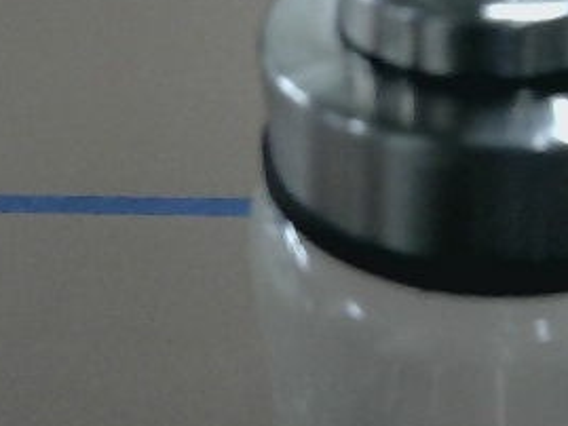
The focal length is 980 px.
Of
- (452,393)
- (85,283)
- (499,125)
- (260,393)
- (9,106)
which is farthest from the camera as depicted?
(9,106)

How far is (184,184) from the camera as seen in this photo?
0.361m

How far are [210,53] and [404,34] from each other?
1.135ft

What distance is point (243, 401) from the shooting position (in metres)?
0.279

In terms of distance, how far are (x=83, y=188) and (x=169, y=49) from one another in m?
0.101

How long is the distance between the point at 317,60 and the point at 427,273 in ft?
0.082

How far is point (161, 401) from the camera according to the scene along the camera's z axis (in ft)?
0.928

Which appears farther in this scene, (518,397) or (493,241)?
(518,397)

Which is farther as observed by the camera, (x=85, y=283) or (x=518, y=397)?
(x=85, y=283)

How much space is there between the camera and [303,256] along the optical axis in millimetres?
117

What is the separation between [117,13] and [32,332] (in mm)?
209

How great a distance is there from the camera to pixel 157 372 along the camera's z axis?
0.292 meters

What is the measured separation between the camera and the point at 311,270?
0.400 ft

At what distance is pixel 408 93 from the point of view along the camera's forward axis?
0.095m

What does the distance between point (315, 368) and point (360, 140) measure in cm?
4.5

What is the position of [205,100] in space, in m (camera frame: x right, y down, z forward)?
(-0.032, -0.047, 0.404)

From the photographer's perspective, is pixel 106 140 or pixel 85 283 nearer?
pixel 85 283

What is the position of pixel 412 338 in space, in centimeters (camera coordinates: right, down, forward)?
(1.6, 1.5, 12.0)

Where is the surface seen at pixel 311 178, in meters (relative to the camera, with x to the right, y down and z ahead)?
(0.003, -0.004, 0.102)

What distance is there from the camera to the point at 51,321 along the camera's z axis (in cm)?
31.3

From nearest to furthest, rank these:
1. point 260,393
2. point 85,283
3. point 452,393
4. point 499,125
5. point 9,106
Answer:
point 499,125
point 452,393
point 260,393
point 85,283
point 9,106

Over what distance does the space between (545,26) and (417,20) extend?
0.48 inches

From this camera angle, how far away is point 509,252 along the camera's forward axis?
97 mm
